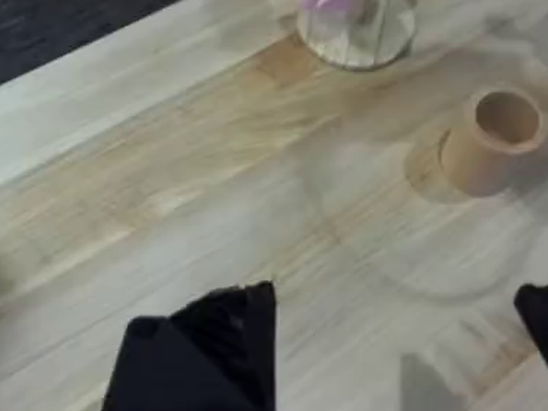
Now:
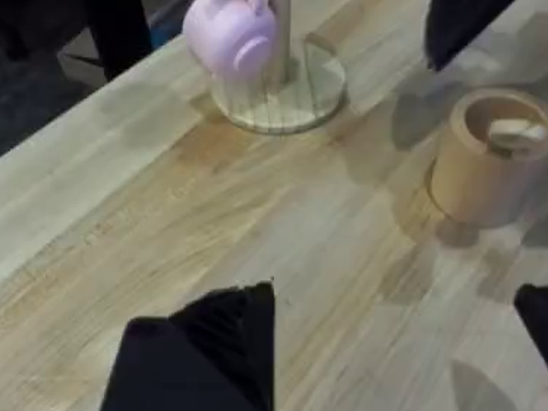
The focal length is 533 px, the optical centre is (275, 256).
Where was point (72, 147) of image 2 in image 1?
[176, 34]
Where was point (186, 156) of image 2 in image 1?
[263, 67]
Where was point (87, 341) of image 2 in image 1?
[154, 191]
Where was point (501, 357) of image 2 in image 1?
[436, 289]
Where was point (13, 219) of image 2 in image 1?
[121, 83]
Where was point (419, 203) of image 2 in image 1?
[429, 158]
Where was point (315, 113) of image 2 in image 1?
[375, 59]
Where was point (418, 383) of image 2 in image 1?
[370, 288]
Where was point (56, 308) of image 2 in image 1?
[138, 161]
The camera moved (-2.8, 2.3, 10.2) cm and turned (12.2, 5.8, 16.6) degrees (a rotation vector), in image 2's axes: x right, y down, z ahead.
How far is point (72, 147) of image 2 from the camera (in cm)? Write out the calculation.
Match in image 1: (176, 34)
Lens distortion: small
With the camera's turn undone = (176, 34) rotated by (-12.2, -5.8, -16.6) degrees = (84, 196)
Disparity in y = 196 − 147 = 49 px
Pixels from centre = 196 − 256 = -60 px
Depth = (focal length × move down − pixels from centre × move ahead) / disparity = (533 × 2.3 − (-60) × 10.2) / 49 = (1225.9 − (-612)) / 49 = 1837.9 / 49 = 37.5 cm
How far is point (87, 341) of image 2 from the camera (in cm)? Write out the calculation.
Match in image 1: (154, 191)
Lens distortion: small
With the camera's turn undone = (154, 191) rotated by (-12.2, -5.8, -16.6) degrees = (98, 350)
Disparity in x = 98 − 87 = 11 px
Pixels from centre = 98 − 275 = -177 px
Depth = (focal length × move right − pixels from centre × move ahead) / disparity = (533 × (-2.8) − (-177) × 10.2) / 11 = (-1492.4 − (-1805.4)) / 11 = 313 / 11 = 28.5 cm
